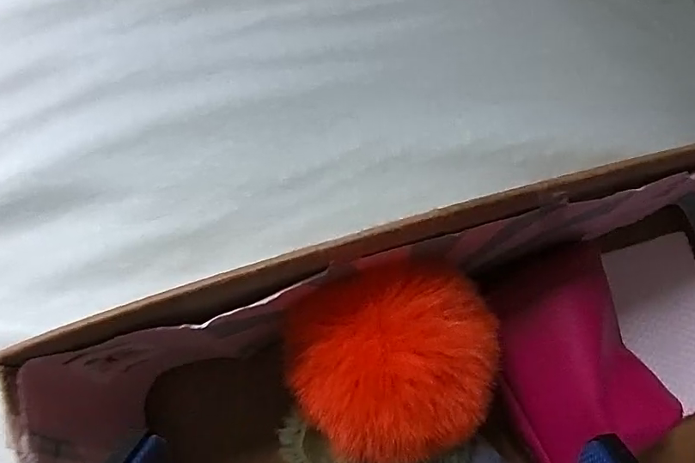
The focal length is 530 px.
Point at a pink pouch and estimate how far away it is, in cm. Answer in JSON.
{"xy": [573, 383], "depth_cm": 18.9}
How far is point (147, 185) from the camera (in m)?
0.232
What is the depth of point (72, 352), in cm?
13.1
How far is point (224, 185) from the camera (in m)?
0.237
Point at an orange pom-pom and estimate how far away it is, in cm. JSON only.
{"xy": [392, 352], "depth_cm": 14.9}
